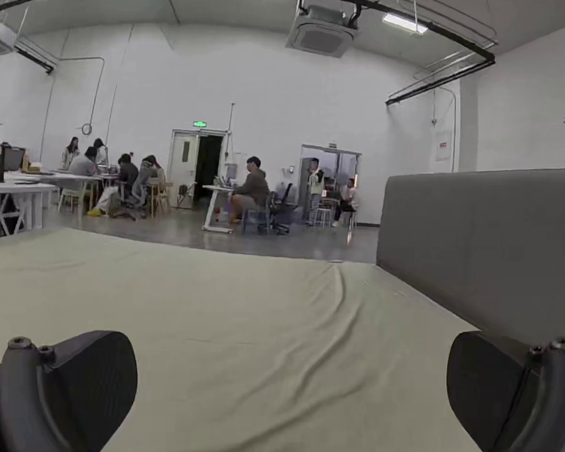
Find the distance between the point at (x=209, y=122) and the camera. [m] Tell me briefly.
Approximately 6.66 m.

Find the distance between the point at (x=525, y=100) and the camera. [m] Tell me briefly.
Approximately 4.51 m.

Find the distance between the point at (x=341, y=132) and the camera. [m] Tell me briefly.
Approximately 7.13 m.

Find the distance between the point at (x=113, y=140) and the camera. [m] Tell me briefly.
Approximately 6.33 m.

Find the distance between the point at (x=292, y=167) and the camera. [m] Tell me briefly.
Approximately 7.12 m.

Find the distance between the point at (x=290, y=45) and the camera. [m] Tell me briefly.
Approximately 3.91 m.

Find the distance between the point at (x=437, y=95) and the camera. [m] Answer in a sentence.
It's roughly 7.05 m from the lens.

